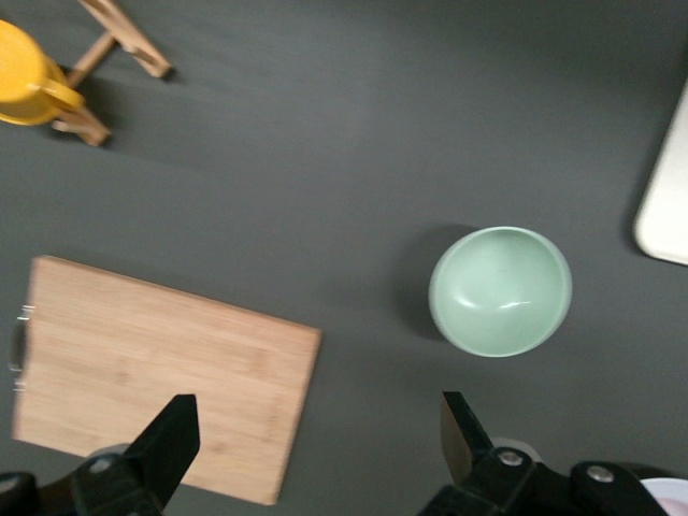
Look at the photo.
Depth-wise, of the spot at (109,438) and the spot at (34,26), the nearer is the spot at (34,26).
The distance from the camera to the green bowl at (500,290) comes out to 46 centimeters.
Straight-line distance, the cutting board at (161,371) to the green bowl at (500,290): 40 centimeters.
The vector from the spot at (34,26) to the spot at (109,438) has a length of 47 centimeters.
